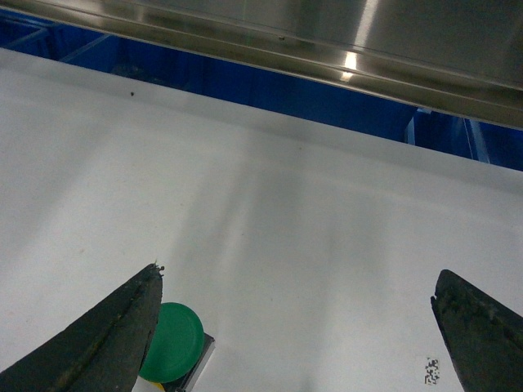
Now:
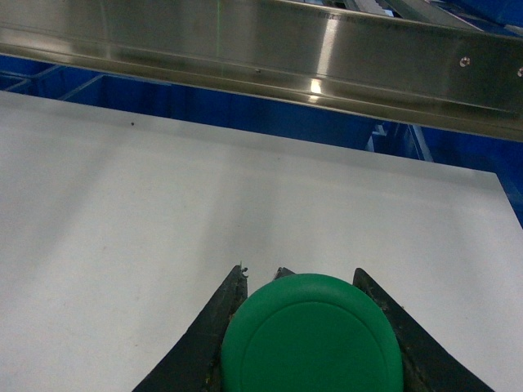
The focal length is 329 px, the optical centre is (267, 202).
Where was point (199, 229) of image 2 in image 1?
[195, 235]
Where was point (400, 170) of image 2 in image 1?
[450, 173]
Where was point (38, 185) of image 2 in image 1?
[16, 165]
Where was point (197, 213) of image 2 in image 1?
[195, 214]
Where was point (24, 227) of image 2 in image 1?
out of view
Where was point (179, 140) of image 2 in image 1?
[184, 118]
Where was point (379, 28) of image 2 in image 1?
out of view
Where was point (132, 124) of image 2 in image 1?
[132, 94]
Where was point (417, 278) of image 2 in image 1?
hidden
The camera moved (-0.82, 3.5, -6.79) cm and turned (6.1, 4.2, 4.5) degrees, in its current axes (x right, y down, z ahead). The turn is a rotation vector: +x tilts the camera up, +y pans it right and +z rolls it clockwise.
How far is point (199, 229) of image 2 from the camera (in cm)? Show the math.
Same point in image 1: (195, 235)
Lens distortion: small
Corrected for the turn = (195, 235) rotated by (-6.1, -4.2, -4.5) degrees = (172, 279)
Disparity in y = 279 − 229 = 50 px
Pixels from centre = 279 − 202 = 77 px
Depth = (focal length × move down − pixels from centre × move ahead) ÷ disparity = (329 × 3.5 − 77 × (-6.79)) ÷ 50 = (1151.5 − (-522.83)) ÷ 50 = 1674.33 ÷ 50 = 33.5 cm
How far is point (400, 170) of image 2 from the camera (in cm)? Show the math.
Same point in image 1: (450, 173)
Lens distortion: small
Corrected for the turn = (450, 173) rotated by (-6.1, -4.2, -4.5) degrees = (417, 196)
Disparity in y = 196 − 170 = 26 px
Pixels from centre = 196 − 202 = -6 px
Depth = (focal length × move down − pixels from centre × move ahead) ÷ disparity = (329 × 3.5 − (-6) × (-6.79)) ÷ 26 = (1151.5 − 40.74) ÷ 26 = 1110.76 ÷ 26 = 42.7 cm
